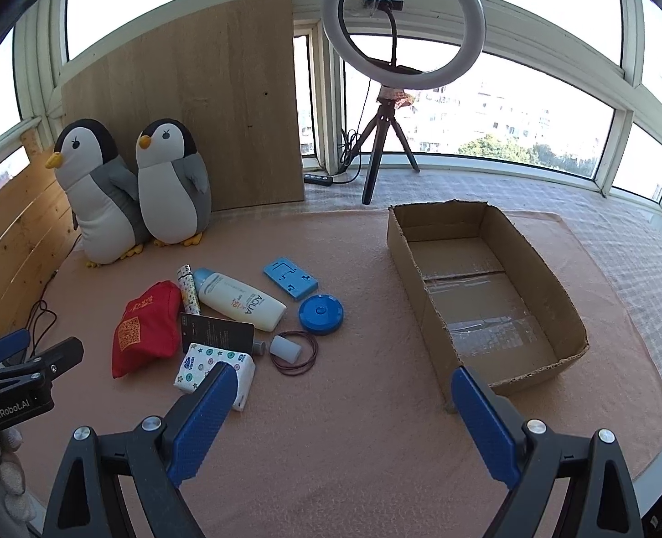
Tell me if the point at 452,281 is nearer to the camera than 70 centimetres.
Yep.
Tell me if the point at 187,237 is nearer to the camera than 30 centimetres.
Nope.
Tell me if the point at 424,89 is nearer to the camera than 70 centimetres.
Yep.
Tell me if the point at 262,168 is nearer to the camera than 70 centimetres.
Yep.
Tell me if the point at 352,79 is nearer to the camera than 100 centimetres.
Yep.
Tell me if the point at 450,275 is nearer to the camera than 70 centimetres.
Yep.
